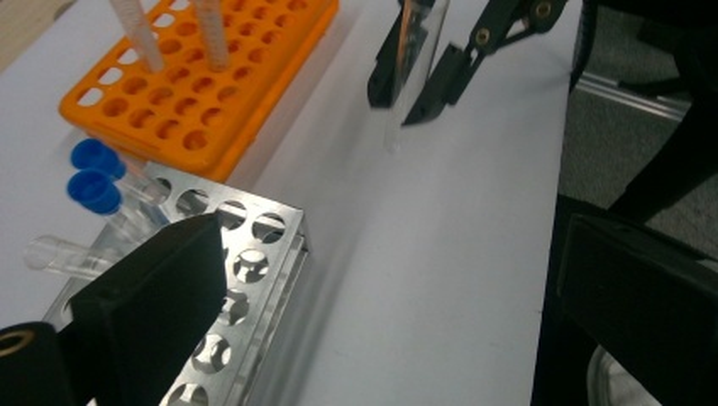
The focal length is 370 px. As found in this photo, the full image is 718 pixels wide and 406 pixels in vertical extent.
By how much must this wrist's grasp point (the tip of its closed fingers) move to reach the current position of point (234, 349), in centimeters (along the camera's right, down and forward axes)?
(-7.1, 6.4, 6.6)

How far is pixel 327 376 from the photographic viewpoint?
24.4 cm

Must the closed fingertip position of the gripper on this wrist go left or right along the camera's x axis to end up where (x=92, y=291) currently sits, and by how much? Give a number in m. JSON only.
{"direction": "left", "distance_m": 0.052}

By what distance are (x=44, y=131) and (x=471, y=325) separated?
378 mm

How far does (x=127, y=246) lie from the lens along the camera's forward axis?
19.7cm

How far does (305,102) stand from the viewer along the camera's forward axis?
0.336 m

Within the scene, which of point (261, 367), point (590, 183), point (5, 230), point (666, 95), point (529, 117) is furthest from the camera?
point (666, 95)

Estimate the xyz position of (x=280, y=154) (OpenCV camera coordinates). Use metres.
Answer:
(-0.067, -0.041, 0.311)

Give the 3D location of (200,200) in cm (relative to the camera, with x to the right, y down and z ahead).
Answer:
(-9.2, -0.2, 21.3)

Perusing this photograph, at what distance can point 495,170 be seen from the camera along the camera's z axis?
1.049ft

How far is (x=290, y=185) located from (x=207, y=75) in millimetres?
105

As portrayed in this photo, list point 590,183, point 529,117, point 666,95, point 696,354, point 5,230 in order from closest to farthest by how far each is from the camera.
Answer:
point 696,354, point 5,230, point 529,117, point 590,183, point 666,95

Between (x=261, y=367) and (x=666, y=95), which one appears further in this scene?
(x=666, y=95)

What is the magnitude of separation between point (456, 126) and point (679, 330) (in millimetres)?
291

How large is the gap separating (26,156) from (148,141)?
0.132 meters

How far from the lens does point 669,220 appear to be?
1.044 meters

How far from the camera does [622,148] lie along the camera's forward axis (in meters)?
1.135

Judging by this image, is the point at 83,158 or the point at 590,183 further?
the point at 590,183

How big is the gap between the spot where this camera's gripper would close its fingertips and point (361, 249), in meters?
0.171

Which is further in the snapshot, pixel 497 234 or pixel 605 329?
pixel 497 234

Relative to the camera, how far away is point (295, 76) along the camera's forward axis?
0.345m

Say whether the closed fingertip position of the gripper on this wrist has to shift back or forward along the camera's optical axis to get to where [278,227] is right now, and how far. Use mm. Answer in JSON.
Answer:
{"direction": "forward", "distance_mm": 98}

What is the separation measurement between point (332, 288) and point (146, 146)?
16.4cm

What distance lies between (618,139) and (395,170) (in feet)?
3.798

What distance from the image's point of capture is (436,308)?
0.268 meters

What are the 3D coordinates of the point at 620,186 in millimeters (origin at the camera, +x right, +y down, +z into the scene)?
(774, -48, 1079)

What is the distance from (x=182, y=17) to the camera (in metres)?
0.304
